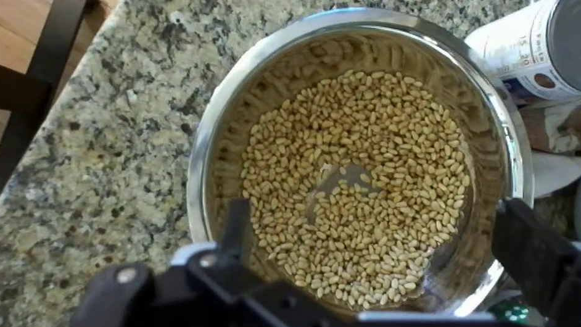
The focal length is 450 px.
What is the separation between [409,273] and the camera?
0.36 m

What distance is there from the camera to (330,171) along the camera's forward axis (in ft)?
1.20

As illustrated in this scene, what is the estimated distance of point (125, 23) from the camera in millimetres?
348

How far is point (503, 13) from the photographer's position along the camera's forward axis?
40.4cm

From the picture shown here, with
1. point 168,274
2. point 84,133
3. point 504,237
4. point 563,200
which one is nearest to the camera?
point 168,274

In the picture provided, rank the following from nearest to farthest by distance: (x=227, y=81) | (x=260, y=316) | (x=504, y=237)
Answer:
(x=260, y=316)
(x=504, y=237)
(x=227, y=81)

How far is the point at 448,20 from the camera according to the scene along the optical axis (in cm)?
39.5

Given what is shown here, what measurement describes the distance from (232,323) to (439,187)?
11.96 inches

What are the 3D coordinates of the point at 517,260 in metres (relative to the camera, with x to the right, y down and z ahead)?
(0.071, 0.031, 0.143)

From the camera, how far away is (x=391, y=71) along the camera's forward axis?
36.4cm

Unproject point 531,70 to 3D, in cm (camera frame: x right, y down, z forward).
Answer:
(16.3, -6.3, 30.9)

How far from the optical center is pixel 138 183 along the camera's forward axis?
35.2cm

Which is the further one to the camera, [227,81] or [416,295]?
[416,295]

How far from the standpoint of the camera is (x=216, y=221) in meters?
0.30

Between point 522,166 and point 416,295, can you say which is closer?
point 522,166

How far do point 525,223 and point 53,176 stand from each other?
32.2 centimetres

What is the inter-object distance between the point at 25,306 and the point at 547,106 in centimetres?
42.9

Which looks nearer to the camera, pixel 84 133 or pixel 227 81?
pixel 227 81

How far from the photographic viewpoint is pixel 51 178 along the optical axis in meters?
0.34

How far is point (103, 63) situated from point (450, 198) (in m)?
0.29

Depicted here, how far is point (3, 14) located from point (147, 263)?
1.04 m

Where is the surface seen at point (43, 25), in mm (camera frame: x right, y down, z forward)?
(-607, -339, 1107)

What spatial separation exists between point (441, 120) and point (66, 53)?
980mm
